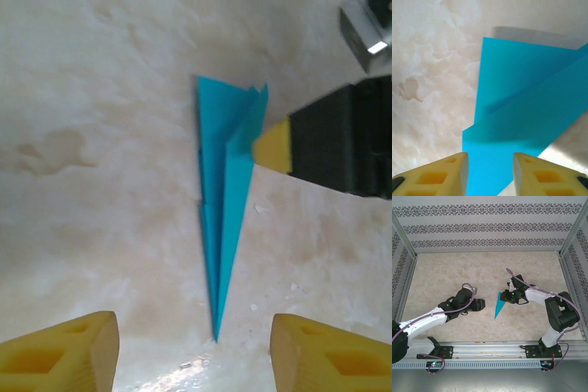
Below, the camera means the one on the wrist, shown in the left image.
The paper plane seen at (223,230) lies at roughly 244 mm from the camera.
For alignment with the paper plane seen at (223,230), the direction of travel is right.
